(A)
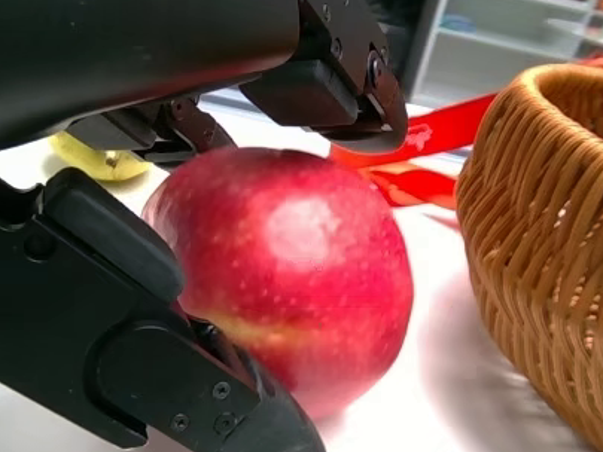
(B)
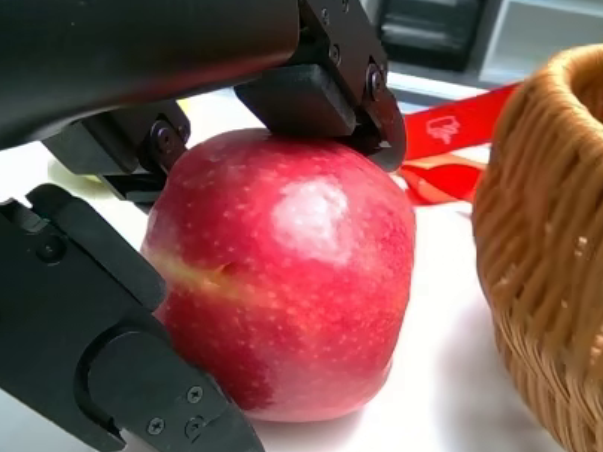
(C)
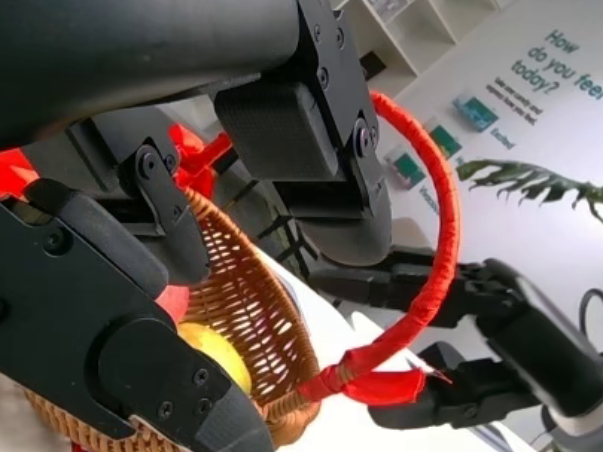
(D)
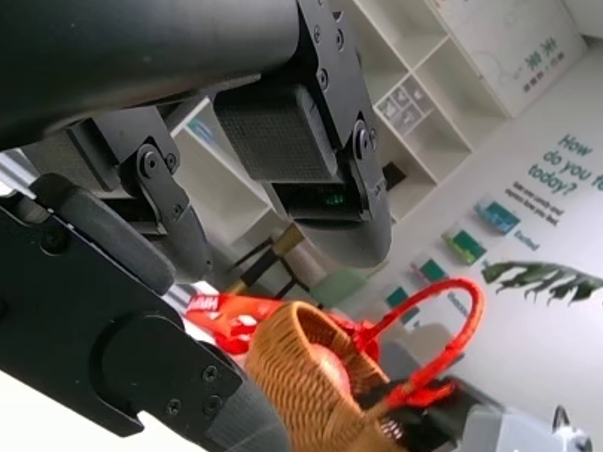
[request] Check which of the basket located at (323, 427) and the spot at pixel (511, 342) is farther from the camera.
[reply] the spot at pixel (511, 342)
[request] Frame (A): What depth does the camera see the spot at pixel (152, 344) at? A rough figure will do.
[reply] roughly 0.09 metres
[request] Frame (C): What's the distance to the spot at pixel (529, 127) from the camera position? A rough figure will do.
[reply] roughly 3.30 metres
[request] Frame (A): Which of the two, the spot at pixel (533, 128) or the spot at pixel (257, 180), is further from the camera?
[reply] the spot at pixel (533, 128)
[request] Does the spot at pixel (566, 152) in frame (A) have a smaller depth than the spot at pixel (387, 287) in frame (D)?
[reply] yes
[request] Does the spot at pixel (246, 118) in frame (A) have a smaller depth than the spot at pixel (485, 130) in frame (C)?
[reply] yes
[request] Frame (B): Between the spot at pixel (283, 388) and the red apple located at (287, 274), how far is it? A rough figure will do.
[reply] roughly 0.03 metres
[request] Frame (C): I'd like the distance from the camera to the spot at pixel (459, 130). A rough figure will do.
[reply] roughly 3.63 metres
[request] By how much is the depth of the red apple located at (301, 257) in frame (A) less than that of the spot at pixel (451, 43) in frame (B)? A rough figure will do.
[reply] 3.24 metres
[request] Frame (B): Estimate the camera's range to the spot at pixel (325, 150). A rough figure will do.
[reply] roughly 0.13 metres
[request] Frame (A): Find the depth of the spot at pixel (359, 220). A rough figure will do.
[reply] roughly 0.13 metres
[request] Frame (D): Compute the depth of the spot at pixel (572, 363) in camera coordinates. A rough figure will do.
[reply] roughly 2.80 metres
